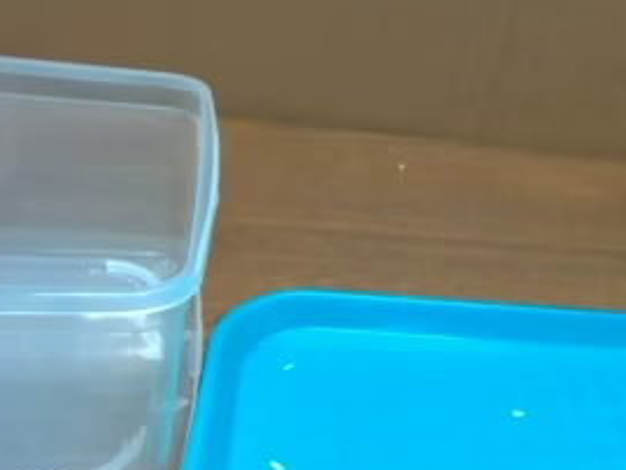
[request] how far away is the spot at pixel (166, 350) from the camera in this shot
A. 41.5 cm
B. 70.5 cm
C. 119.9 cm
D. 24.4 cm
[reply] D
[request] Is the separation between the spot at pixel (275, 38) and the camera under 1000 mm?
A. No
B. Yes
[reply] B
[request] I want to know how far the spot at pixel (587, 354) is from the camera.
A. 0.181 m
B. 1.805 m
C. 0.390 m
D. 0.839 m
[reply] C
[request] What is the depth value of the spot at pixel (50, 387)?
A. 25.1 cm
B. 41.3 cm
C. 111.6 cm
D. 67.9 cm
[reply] A
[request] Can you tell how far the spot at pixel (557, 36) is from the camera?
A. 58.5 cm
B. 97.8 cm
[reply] A
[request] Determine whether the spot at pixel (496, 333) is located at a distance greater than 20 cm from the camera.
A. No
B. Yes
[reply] B
